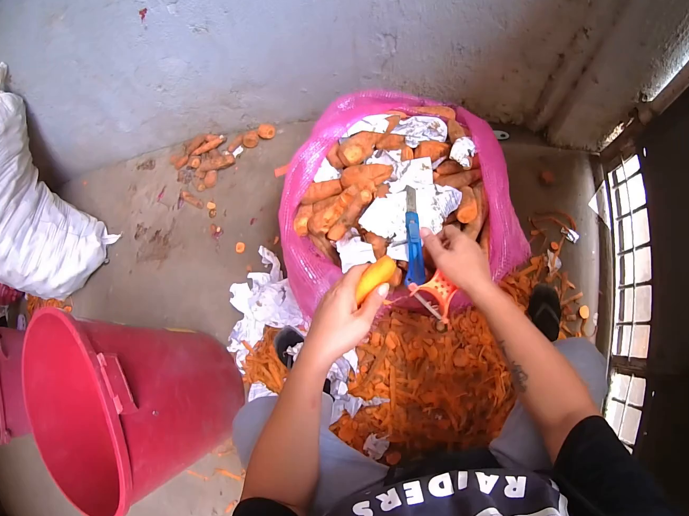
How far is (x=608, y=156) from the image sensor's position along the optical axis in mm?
718

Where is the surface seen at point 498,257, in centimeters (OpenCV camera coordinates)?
(25.6, -0.3, 49.8)

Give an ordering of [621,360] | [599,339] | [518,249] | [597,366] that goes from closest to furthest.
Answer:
1. [597,366]
2. [518,249]
3. [621,360]
4. [599,339]

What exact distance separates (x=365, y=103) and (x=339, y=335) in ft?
1.579

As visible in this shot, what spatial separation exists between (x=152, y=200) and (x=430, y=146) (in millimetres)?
1053

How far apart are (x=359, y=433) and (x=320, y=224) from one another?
55.0 cm

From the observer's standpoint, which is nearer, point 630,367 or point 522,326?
point 522,326

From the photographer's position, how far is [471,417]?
2.212ft

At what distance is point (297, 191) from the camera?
0.575 metres

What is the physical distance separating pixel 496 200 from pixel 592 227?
549mm

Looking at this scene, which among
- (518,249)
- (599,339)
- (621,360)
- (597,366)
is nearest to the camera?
(597,366)

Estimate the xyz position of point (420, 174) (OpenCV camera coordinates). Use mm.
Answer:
(136, -154, 563)

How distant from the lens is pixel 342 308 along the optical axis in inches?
14.30

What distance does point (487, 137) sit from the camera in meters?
0.569

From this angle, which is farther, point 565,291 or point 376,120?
point 565,291

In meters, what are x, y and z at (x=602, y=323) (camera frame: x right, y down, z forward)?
(0.752, 0.182, 0.709)

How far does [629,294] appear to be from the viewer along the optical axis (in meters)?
0.627

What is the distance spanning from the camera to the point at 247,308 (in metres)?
0.885

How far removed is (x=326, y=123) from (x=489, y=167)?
0.328 metres

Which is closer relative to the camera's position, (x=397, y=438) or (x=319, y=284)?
(x=319, y=284)

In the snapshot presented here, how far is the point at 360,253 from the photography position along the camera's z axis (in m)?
0.542

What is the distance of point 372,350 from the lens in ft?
2.434

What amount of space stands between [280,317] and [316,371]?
19.91 inches
